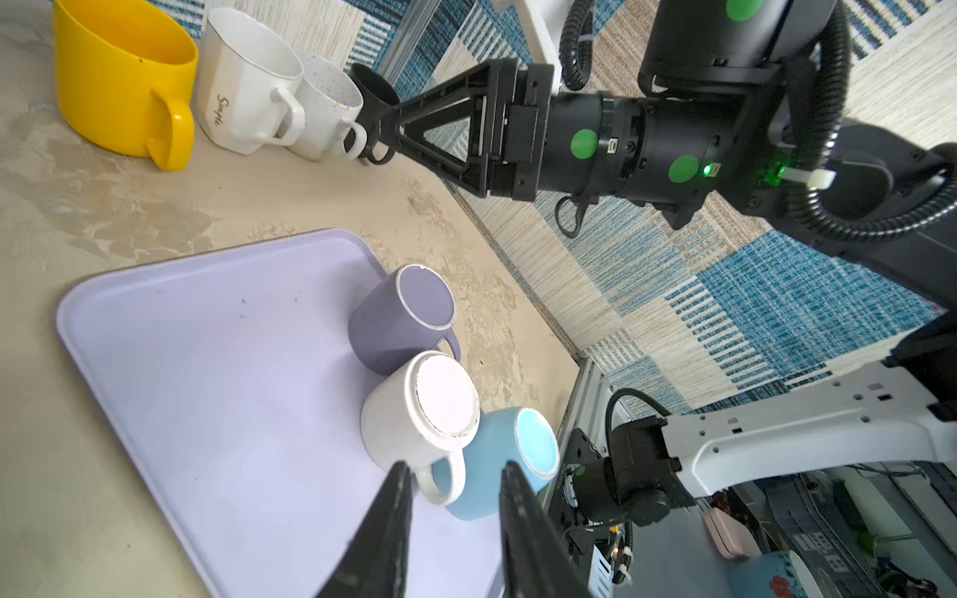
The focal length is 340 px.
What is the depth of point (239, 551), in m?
0.216
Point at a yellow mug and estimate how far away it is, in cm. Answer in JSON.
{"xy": [127, 57], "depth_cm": 24.2}
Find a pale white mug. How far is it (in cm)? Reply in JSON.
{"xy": [420, 409], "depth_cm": 26.4}
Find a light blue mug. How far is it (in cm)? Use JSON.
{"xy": [513, 437], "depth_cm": 28.6}
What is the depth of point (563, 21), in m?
0.192
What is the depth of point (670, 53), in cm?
17.5
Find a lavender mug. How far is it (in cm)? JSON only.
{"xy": [403, 318], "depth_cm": 30.8}
